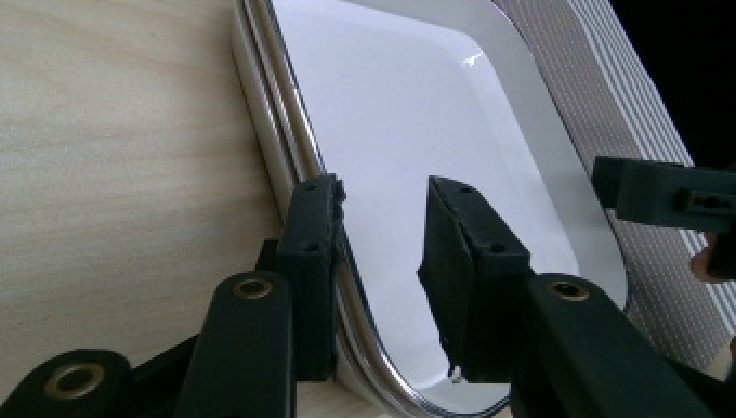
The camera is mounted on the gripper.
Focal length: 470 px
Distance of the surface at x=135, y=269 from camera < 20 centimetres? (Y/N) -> Y
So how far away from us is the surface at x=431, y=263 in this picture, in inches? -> It's about 3.8 inches away.
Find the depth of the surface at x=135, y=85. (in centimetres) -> 12.3 centimetres.
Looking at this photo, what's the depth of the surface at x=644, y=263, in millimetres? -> It's 309 millimetres away.
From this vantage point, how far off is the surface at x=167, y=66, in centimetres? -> Close to 13.2 centimetres.
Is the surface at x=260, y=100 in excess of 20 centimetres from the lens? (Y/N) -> N
